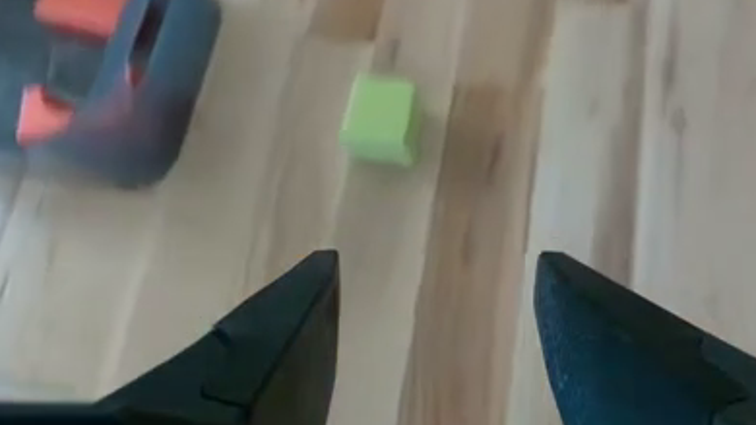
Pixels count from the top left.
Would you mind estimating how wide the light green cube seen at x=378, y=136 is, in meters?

0.032 meters

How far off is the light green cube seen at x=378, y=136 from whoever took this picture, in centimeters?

27.1 centimeters

